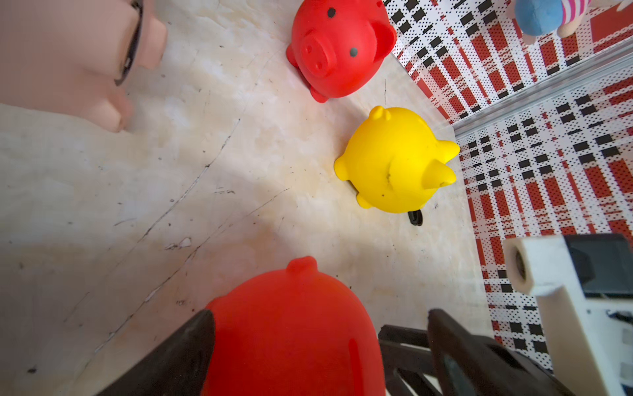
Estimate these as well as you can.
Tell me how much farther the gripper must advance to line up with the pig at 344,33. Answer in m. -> about 0.188 m
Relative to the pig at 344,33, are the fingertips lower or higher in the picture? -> lower
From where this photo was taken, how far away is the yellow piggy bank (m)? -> about 0.223 m
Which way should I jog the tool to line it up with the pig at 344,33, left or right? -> right
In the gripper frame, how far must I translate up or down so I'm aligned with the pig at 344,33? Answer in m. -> up by 0.121 m
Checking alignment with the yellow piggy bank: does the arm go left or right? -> right
